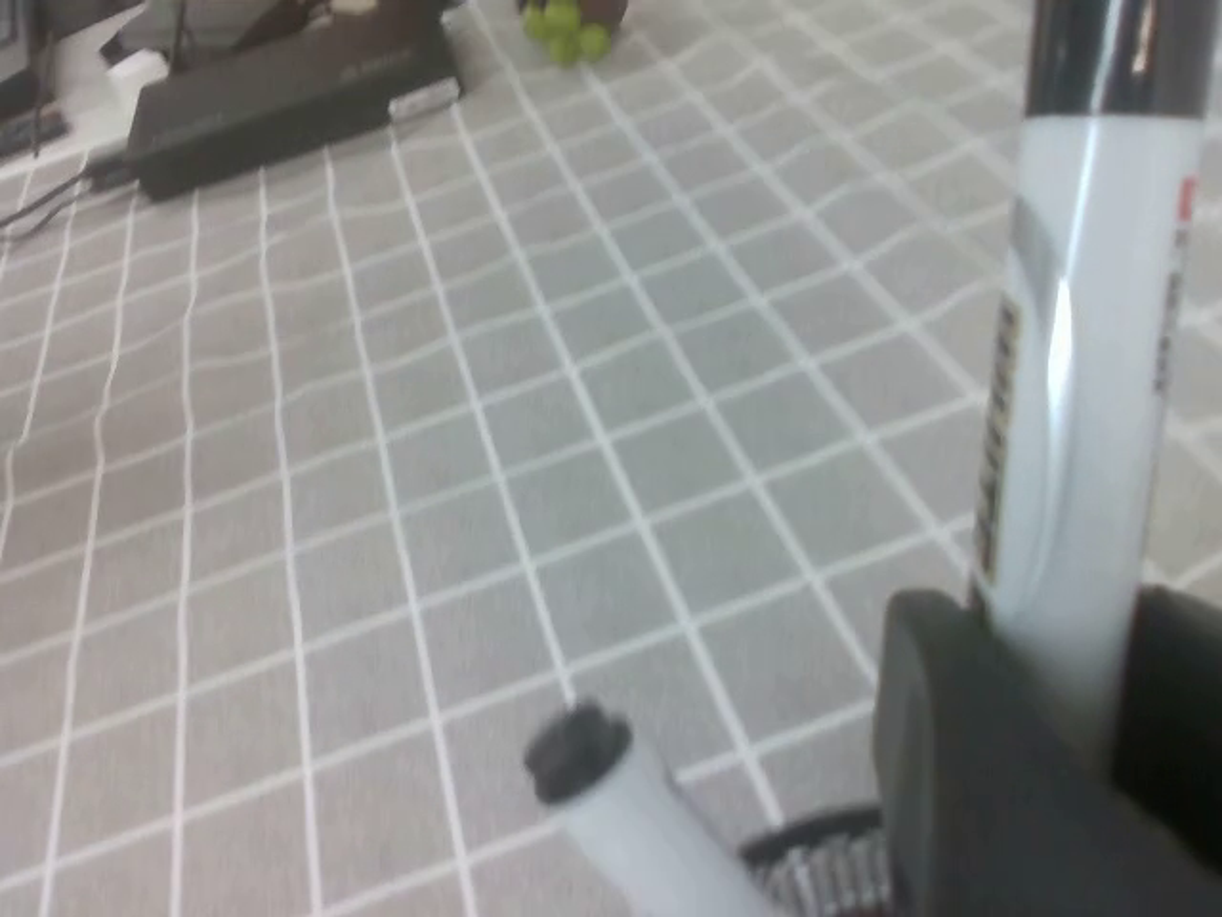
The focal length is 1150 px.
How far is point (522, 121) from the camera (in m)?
0.65
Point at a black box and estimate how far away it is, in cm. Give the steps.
Position in the image: (289, 88)
Endpoints: (131, 150), (450, 39)
Size in the image = sqrt((450 - 131)**2 + (150 - 39)**2) = 338 px
Physical size ~ 19.5 cm
Distance = focal length * physical size / size in the image = 1150 * 19.5 / 338 = 66.3 cm
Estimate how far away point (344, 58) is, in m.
0.69
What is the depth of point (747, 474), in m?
0.39
